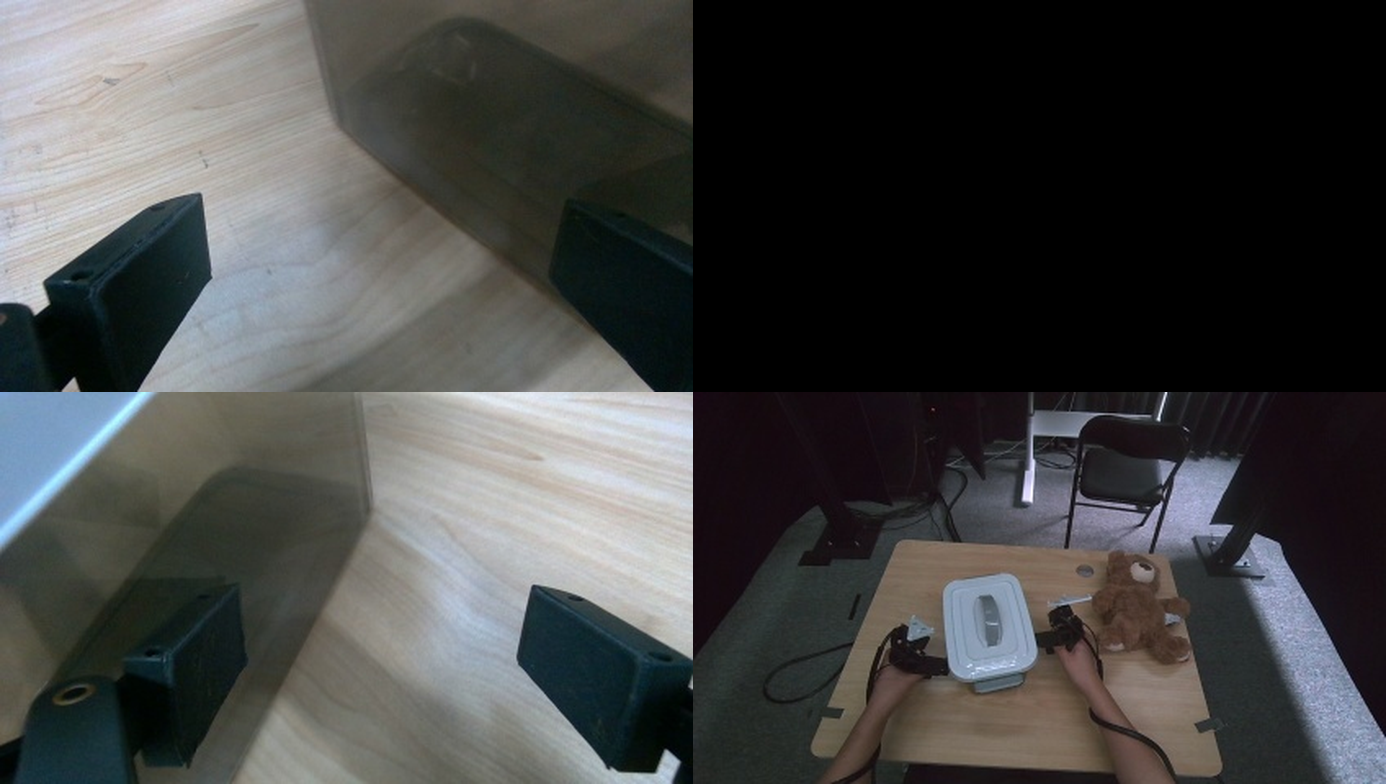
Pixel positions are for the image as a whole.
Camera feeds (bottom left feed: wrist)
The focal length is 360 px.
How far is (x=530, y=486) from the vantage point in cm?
17.4

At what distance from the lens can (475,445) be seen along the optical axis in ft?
0.644

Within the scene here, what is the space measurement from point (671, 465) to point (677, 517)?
1.19 inches

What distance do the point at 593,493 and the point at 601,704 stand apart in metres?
0.134

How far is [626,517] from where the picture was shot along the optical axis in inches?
6.05

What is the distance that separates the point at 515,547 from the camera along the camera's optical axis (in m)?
0.159

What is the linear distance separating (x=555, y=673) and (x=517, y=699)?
0.190 feet

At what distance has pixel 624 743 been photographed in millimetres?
61

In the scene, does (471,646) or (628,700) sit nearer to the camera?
(628,700)

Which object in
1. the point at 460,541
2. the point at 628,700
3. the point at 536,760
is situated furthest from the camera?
the point at 460,541

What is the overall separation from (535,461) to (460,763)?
150mm

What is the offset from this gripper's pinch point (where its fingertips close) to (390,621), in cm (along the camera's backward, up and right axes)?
(-4.5, -0.8, 1.1)

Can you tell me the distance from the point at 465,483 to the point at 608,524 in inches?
2.62

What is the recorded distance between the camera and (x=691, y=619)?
0.128 metres

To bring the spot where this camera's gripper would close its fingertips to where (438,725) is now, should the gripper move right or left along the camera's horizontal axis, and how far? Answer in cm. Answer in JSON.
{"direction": "right", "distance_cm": 2.6}

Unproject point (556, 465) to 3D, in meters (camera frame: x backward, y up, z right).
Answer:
(-0.176, 0.061, 0.105)

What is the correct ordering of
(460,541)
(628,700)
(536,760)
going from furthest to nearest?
(460,541) > (536,760) > (628,700)

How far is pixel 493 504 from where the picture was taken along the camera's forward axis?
0.570 ft

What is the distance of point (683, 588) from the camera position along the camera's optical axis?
0.134m

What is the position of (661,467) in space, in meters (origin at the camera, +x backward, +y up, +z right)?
(-0.161, 0.055, 0.143)

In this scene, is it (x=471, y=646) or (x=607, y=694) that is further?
(x=471, y=646)

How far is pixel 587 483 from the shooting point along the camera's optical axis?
166mm

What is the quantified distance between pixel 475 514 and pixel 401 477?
48 mm

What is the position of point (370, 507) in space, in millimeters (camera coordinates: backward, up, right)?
(-190, 43, 13)

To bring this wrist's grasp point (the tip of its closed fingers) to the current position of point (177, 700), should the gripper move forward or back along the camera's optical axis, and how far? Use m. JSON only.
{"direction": "back", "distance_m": 0.049}

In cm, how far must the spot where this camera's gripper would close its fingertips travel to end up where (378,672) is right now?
4.5

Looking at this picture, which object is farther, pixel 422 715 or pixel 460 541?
pixel 460 541
